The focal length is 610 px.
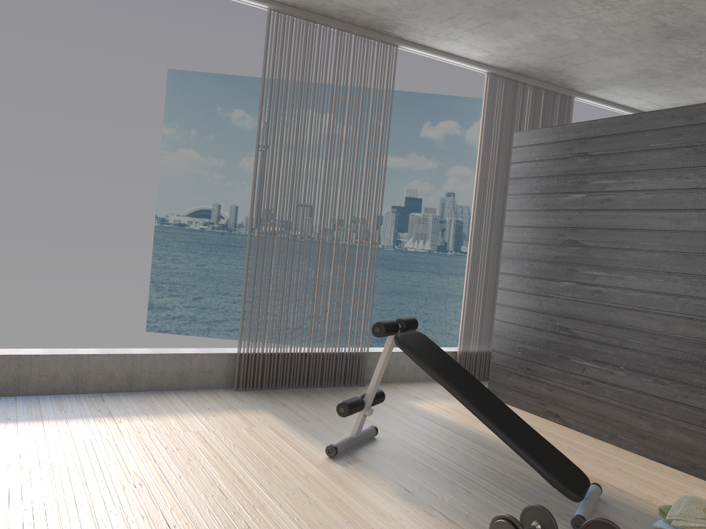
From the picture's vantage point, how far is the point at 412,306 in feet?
112

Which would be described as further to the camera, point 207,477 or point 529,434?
point 529,434

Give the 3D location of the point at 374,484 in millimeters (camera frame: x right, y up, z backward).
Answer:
(100, -1050, -2915)

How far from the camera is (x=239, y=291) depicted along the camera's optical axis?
3426cm

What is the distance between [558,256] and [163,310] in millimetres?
32346

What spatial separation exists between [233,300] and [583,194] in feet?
102

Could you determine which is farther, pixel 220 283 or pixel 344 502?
pixel 220 283

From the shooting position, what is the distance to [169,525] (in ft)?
7.63

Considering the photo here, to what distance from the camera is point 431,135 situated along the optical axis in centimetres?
3388

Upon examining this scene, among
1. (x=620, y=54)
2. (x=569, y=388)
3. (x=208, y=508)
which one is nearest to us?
(x=208, y=508)

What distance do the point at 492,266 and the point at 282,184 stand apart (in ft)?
7.09

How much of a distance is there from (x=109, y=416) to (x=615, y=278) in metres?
3.26

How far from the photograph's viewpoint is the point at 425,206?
34.0 metres

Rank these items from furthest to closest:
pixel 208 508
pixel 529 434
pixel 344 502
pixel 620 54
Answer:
pixel 620 54, pixel 529 434, pixel 344 502, pixel 208 508

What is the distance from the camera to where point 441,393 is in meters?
4.92

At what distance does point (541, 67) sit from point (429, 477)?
3659 mm

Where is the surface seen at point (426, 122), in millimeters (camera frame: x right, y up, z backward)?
(4067, 7848, -33866)

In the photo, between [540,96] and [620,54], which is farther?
[540,96]

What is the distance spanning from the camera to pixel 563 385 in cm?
431

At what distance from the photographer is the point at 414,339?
3.24 m

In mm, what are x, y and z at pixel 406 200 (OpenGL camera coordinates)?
(2974, 3550, -34030)

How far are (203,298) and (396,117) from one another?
48.4 feet

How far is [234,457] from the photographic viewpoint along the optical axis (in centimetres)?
309
